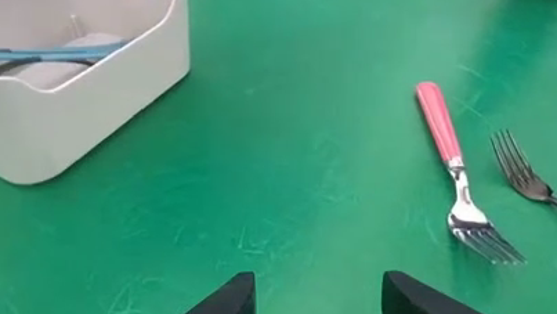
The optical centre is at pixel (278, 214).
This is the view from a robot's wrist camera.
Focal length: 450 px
quick one: x, y, z of the red handle from the camera in centimetres? axes x right, y down, z forward. [11.6, -9.2, 34.3]
